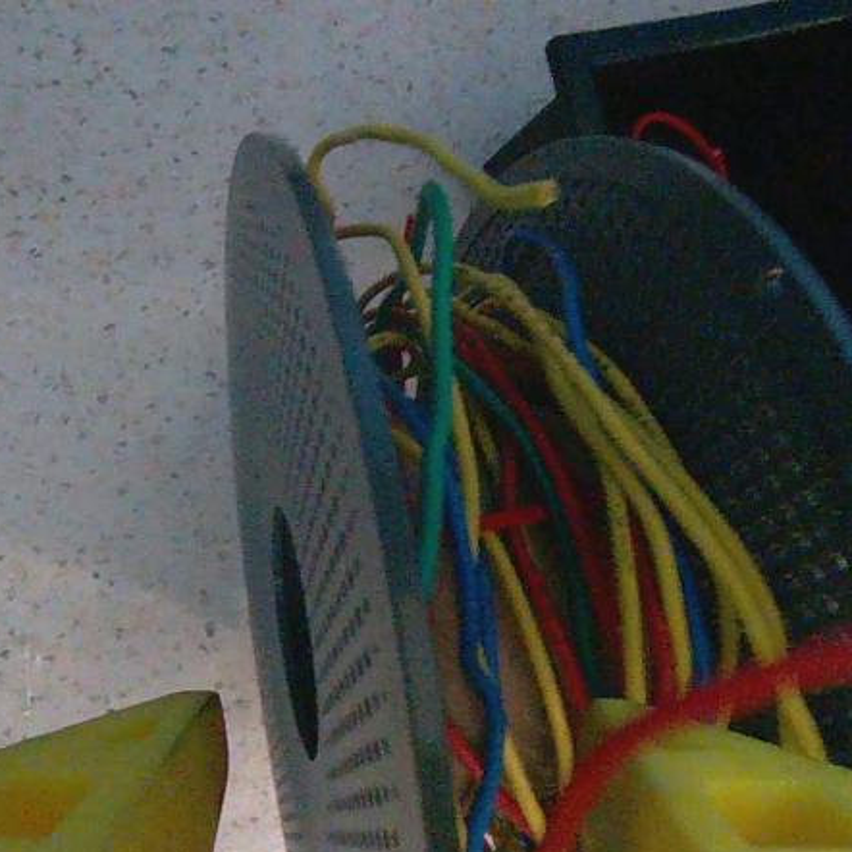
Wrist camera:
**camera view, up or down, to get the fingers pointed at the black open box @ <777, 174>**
Up, in the camera frame.

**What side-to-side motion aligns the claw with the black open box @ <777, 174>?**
Around 13.7 centimeters to the right.

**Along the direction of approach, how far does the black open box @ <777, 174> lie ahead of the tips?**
Approximately 22.8 centimeters.

